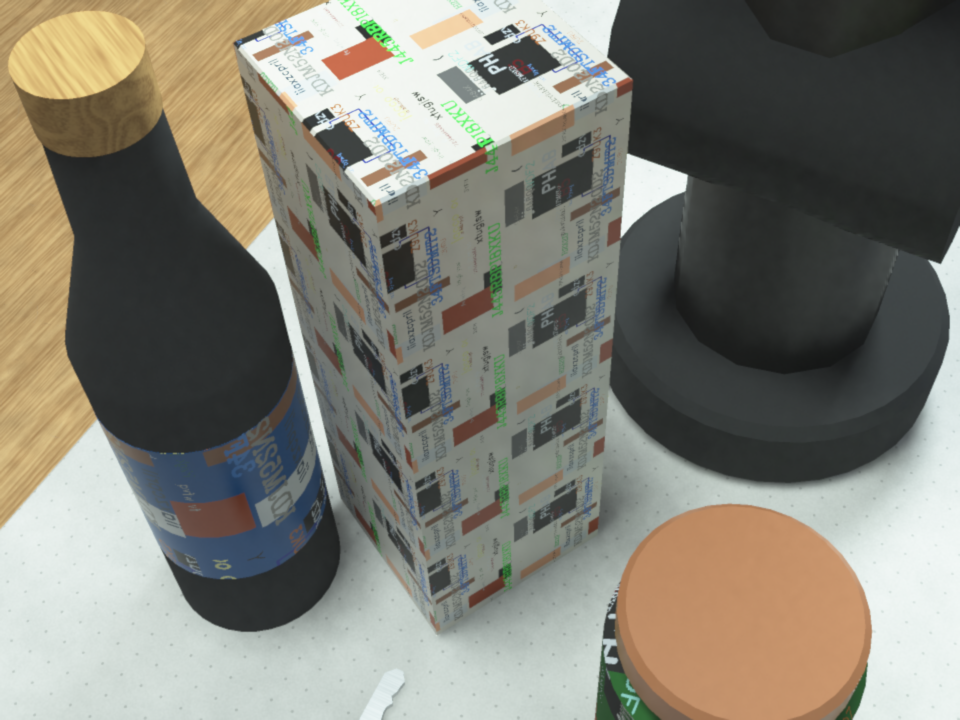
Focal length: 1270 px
<question>Measured from the camera, is the box at pixel [450, 272] farther than the surface at [956, 614]? Format: JSON</question>
<answer>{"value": false}</answer>
<question>I'd like the distance from the camera to the bottle at pixel [177, 337]. (in cm) Format: JSON</question>
<answer>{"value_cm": 32.6}</answer>
<question>Kindly provide the distance between the bottle at pixel [177, 337] and the surface at [956, 614]. (in cm) Format: JSON</question>
<answer>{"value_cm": 28.5}</answer>
<question>Which has the larger depth value, the surface at [719, 286] or the surface at [900, 21]? Format: JSON</question>
<answer>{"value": "surface at [719, 286]"}</answer>
<question>What's the distance from my viewpoint to the surface at [321, 181]? (in cm) Format: JSON</question>
<answer>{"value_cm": 29.8}</answer>
